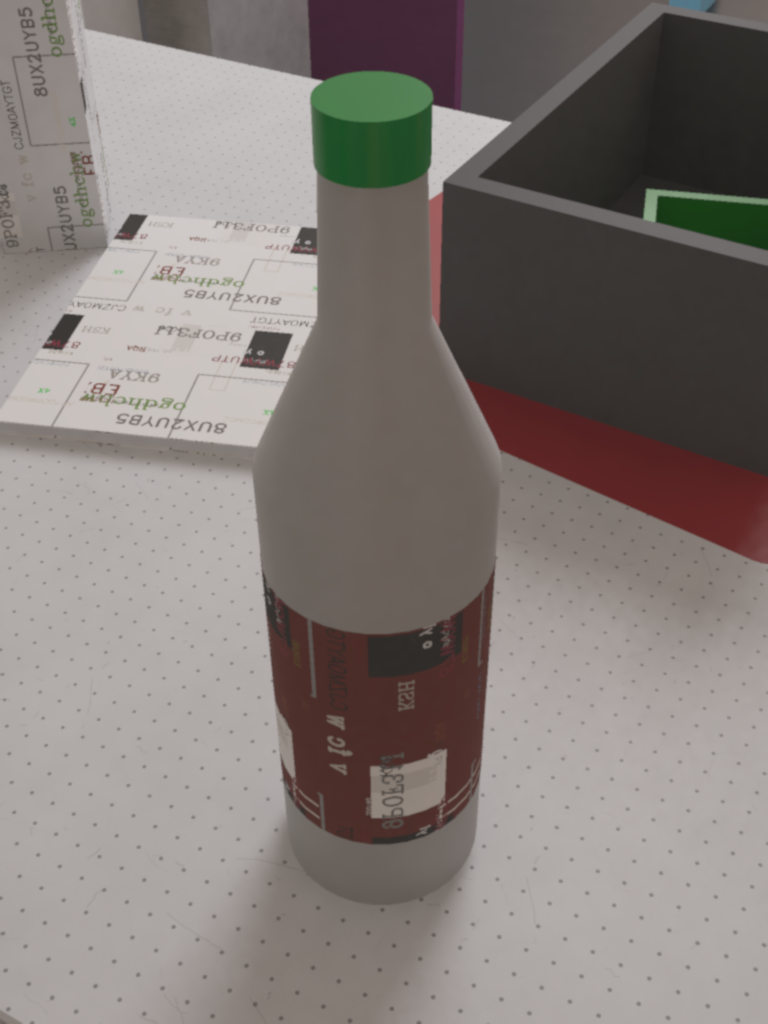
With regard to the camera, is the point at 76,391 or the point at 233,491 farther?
the point at 76,391

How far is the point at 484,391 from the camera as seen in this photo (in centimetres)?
72.5

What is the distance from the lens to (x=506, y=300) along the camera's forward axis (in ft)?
2.251

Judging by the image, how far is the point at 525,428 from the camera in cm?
69.9

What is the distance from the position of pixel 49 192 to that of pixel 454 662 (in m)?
0.547

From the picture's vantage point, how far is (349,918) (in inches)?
18.67

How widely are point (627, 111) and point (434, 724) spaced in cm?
56.6

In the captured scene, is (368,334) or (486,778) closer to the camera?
(368,334)

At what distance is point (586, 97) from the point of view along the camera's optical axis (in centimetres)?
76.8

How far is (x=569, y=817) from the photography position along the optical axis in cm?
50.7

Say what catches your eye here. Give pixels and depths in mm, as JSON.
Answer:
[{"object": "book", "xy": [175, 339], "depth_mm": 751}]

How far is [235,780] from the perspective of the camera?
20.56 inches

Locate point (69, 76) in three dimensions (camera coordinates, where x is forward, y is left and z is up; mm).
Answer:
(773, 193, 267)

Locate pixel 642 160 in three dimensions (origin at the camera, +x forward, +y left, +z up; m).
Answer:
(0.909, -0.187, 0.254)

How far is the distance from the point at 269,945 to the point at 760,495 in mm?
347

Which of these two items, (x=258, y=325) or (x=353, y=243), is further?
(x=258, y=325)

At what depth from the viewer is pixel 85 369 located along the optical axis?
729 mm

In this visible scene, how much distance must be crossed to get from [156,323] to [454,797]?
1.360 feet
